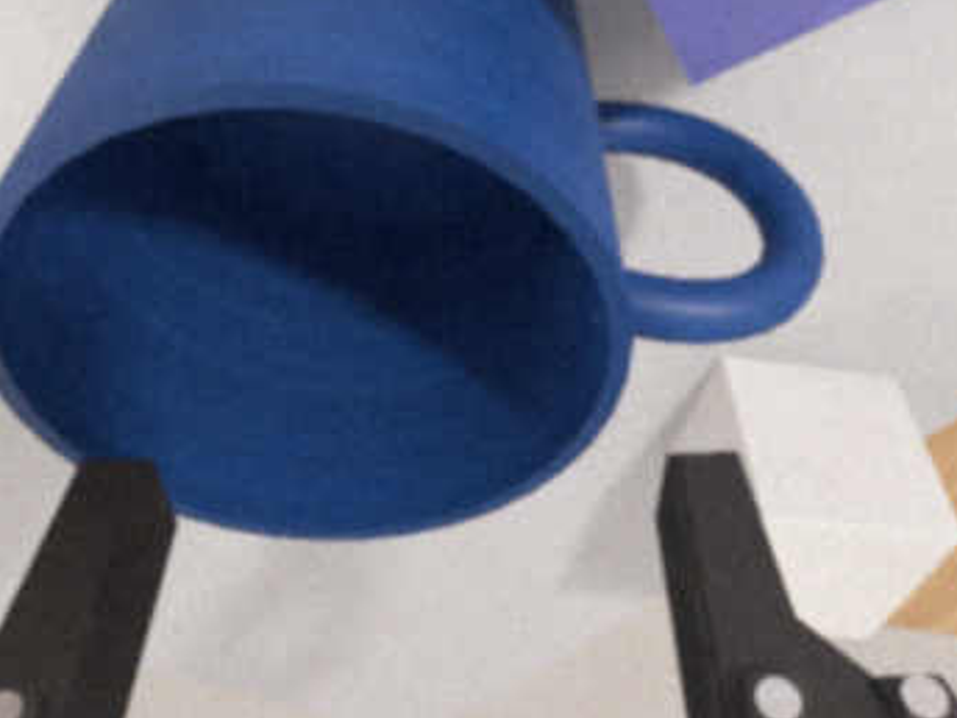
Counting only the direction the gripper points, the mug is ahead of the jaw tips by 8.1cm.
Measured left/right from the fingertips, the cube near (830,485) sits 8.9cm to the right.
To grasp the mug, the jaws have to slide left.
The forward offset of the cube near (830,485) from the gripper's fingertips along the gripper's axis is 5.4cm.
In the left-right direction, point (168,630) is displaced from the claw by 10.6cm to the left.
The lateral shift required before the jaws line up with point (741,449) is 7.0cm to the right.
